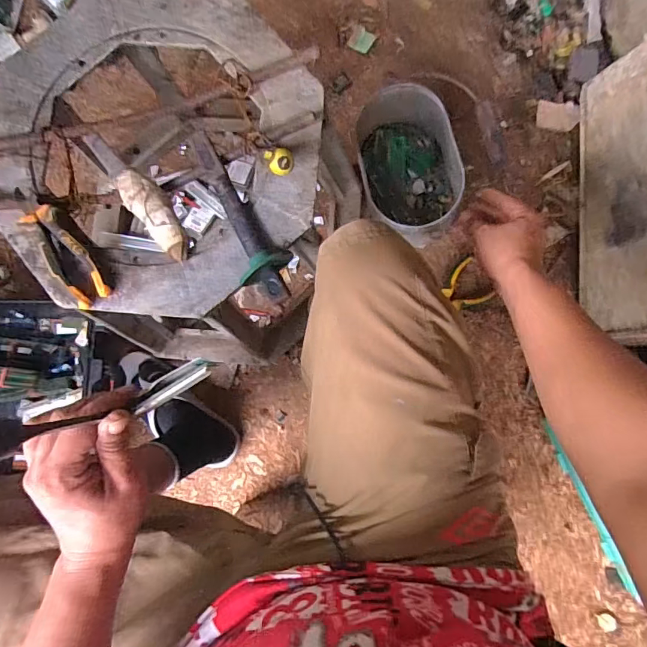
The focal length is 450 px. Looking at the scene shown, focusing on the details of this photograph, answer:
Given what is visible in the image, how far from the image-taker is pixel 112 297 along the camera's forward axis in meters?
0.503

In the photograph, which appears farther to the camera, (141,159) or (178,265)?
(141,159)

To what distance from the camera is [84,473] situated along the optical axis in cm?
29.9

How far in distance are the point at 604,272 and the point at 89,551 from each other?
80.1 centimetres

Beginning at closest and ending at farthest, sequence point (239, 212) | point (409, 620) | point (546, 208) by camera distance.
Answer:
point (409, 620) < point (239, 212) < point (546, 208)

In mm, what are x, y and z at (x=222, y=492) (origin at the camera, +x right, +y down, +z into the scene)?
(-188, 314, 840)

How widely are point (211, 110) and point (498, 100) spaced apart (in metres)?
0.558

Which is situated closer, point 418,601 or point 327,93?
point 418,601

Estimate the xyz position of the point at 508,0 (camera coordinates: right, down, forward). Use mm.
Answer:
(381, -663, 926)

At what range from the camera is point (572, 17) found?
37.05 inches

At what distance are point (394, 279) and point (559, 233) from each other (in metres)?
0.612

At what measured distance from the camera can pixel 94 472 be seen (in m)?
0.304

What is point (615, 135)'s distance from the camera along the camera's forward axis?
763mm

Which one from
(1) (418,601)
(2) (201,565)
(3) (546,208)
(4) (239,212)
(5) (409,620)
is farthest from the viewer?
(3) (546,208)

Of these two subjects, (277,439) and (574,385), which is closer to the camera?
(574,385)

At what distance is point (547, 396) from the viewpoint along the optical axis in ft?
1.217

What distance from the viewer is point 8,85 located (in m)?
0.533

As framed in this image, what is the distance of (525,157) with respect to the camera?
33.41 inches

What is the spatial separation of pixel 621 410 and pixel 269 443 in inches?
25.32

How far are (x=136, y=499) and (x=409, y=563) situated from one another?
21.5cm

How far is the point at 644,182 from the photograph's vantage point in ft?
2.277

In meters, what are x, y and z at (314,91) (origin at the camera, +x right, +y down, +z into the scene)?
(-0.010, -0.265, 0.514)

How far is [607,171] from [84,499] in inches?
34.67
